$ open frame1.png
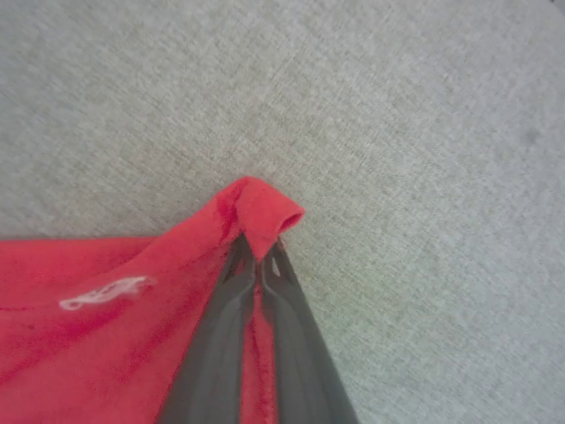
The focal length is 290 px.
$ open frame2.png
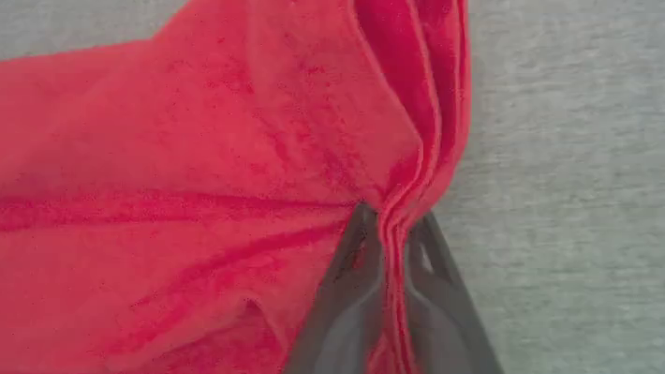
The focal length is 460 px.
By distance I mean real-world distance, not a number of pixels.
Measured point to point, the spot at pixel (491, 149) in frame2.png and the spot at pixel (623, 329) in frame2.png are 1.8in apart.
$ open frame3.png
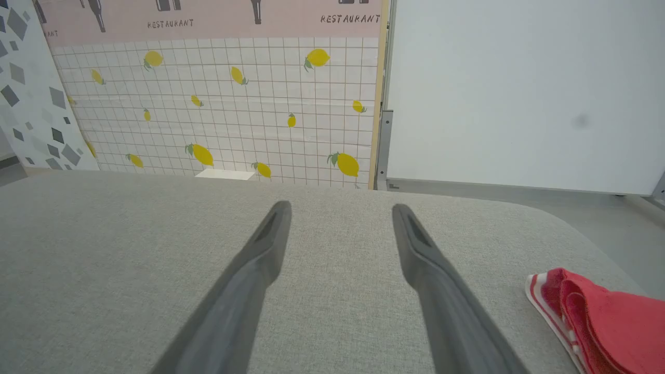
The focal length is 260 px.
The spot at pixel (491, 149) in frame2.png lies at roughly 4.1in from the camera.
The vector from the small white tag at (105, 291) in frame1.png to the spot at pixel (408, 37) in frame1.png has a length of 6.0in.
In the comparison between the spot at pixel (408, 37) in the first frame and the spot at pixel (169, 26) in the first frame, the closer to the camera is the spot at pixel (169, 26) in the first frame.
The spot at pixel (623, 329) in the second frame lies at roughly 3.6in from the camera.
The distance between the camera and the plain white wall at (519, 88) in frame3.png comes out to 35.0in.
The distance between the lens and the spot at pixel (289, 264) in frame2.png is 4.4in.
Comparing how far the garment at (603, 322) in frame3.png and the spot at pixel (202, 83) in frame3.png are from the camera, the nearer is the garment at (603, 322) in frame3.png.
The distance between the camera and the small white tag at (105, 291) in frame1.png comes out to 3.5in.
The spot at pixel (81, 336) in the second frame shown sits 5.0in from the camera.
